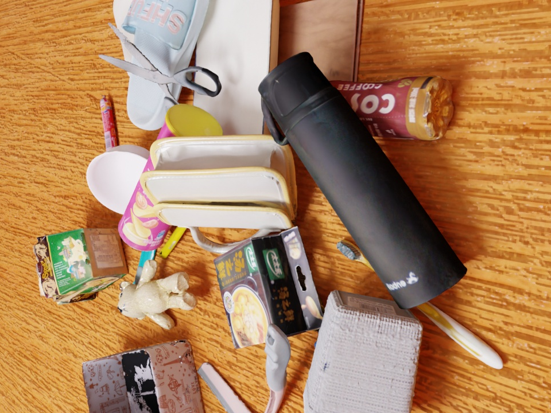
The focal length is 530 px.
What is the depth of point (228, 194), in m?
0.576
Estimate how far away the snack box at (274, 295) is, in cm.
60.2
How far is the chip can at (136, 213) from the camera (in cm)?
68.3
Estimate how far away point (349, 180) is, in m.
0.460
